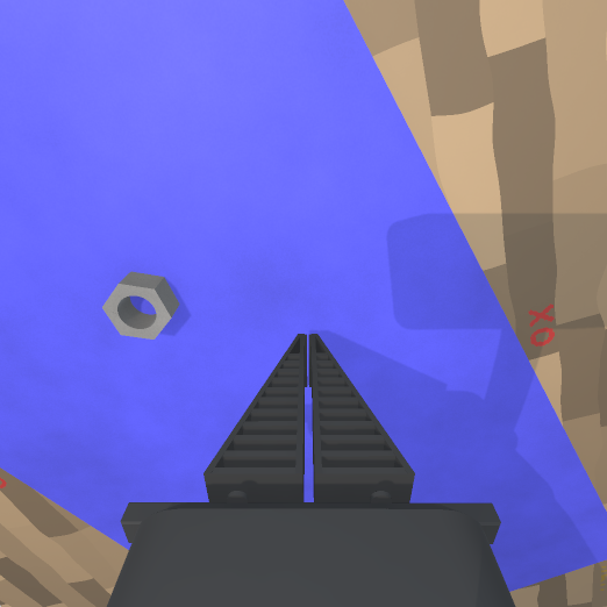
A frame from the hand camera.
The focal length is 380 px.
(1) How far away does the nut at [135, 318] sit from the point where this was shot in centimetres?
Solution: 17.3
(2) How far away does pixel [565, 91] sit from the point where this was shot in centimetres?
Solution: 14.0
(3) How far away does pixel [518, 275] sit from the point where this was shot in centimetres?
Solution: 17.4
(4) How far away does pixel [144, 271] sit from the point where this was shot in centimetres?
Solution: 17.0
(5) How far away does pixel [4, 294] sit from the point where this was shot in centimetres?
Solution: 17.4
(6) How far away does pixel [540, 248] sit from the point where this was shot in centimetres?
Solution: 16.8
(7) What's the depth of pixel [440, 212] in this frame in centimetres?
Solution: 15.9
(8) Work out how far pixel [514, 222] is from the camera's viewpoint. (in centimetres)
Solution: 16.3
